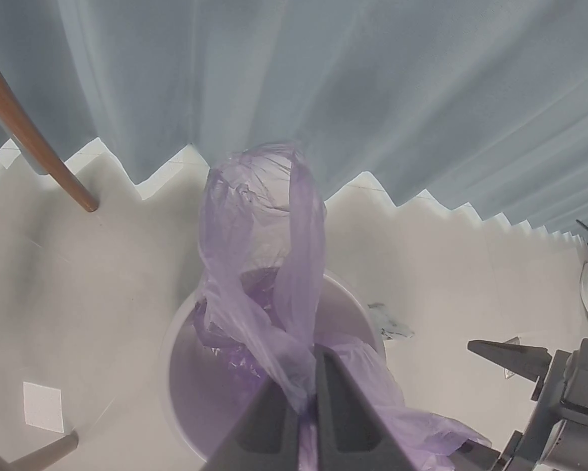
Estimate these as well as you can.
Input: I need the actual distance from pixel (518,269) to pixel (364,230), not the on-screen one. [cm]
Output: 67.3 cm.
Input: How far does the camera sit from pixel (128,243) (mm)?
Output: 430 mm.
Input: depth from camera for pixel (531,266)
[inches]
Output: 30.7 in.
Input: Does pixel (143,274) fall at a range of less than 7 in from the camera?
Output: No.
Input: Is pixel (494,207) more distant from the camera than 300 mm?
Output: Yes.
